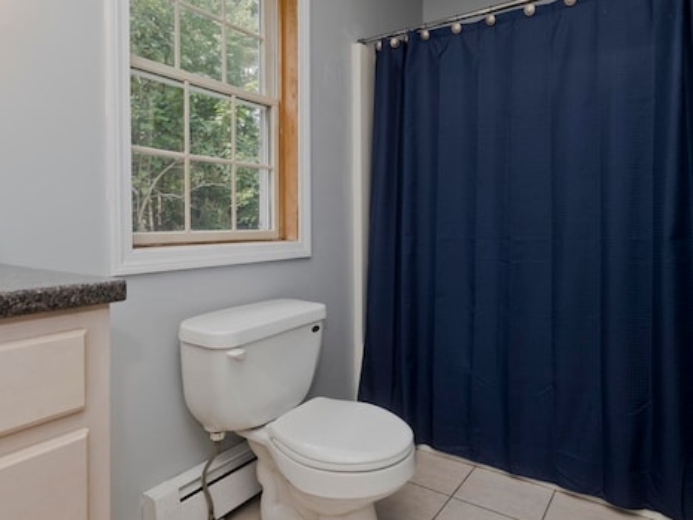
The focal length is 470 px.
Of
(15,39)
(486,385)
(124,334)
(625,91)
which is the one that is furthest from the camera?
(486,385)

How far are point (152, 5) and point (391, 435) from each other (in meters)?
1.48

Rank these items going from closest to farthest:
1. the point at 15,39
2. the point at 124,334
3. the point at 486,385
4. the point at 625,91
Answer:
the point at 15,39 < the point at 124,334 < the point at 625,91 < the point at 486,385

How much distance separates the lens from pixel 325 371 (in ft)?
6.79

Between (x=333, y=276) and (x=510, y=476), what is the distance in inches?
43.2

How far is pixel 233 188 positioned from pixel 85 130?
0.58 m

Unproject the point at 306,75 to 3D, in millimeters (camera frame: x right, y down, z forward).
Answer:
(-156, -731, 1899)

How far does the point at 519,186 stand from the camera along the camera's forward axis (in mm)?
1809

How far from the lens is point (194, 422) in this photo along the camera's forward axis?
5.03ft

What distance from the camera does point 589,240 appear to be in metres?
1.69

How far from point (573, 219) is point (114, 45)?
1568 mm

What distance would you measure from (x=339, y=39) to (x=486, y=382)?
1.58 m

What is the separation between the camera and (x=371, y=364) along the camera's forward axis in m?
2.18

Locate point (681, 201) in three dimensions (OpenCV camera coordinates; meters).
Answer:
(1.10, -0.19, 1.52)

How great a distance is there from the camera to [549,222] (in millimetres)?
1756

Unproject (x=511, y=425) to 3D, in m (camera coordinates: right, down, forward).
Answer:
(0.66, 0.66, 1.86)

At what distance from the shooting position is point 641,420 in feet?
5.24

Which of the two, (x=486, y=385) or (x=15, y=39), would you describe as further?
(x=486, y=385)

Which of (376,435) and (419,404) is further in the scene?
(419,404)

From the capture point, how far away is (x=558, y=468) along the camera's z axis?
1.76 meters

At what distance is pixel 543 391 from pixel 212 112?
1.60 m

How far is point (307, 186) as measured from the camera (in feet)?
6.31

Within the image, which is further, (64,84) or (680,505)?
(680,505)
